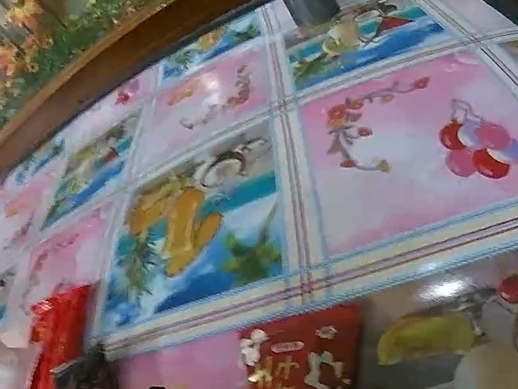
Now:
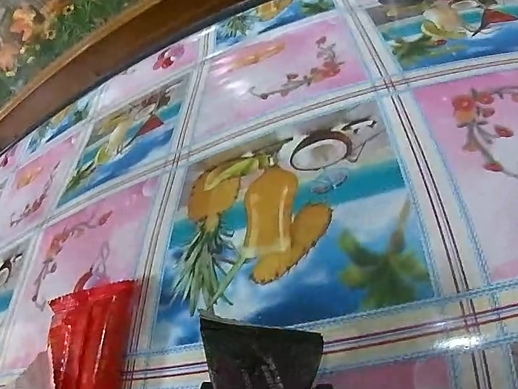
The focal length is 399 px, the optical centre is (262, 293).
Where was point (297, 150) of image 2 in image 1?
[206, 171]
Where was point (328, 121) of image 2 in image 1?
[232, 143]
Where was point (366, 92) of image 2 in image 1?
[263, 114]
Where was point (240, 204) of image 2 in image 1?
[163, 219]
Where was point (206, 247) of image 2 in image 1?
[139, 254]
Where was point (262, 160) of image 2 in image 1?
[182, 182]
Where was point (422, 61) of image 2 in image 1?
[314, 78]
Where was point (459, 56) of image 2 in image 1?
[346, 68]
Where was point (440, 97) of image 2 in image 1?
[319, 110]
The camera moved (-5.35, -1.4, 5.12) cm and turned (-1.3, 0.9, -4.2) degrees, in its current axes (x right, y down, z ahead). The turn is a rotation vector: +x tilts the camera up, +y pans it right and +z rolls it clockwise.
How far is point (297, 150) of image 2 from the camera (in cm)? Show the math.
In image 1: (206, 171)
Lens distortion: too large to triangulate
Estimated depth ≈ 20.3 cm
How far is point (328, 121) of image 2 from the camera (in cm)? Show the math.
In image 1: (232, 143)
Lens distortion: too large to triangulate
Estimated depth ≈ 20.4 cm
